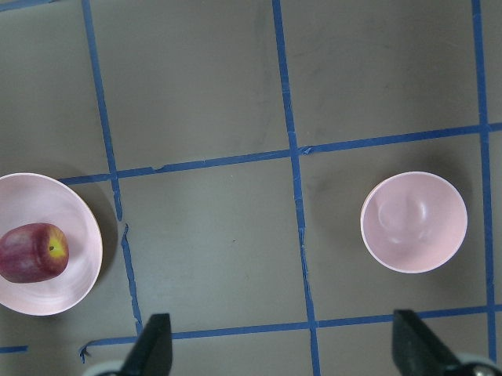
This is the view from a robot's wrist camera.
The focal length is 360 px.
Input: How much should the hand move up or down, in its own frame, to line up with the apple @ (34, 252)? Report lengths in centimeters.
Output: You'd move 4.5 centimeters down.
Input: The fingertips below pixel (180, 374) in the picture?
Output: No.
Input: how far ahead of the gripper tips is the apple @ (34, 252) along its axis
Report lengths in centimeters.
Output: 26.3 centimeters or so.
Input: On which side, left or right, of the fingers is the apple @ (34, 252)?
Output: The apple @ (34, 252)? left.
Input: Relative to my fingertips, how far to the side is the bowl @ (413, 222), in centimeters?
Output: Should be 19.1 centimeters to the right.
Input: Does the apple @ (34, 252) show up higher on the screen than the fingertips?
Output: Yes.
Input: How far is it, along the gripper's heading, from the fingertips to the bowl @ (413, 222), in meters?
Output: Still 0.307 meters.
